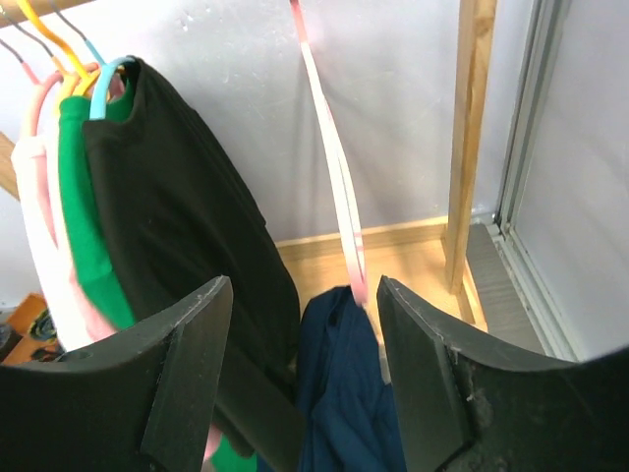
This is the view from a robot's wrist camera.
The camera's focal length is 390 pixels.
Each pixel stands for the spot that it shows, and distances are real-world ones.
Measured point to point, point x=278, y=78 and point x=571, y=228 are 47 cm apart.
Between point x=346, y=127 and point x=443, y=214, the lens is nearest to point x=346, y=127.
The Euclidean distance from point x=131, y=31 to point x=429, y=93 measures 42 cm.
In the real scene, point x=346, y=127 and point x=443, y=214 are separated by 29 cm, point to point.
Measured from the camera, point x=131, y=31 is 49 cm away.
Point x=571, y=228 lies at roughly 55 cm from the camera.
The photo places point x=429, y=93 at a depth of 58 cm.
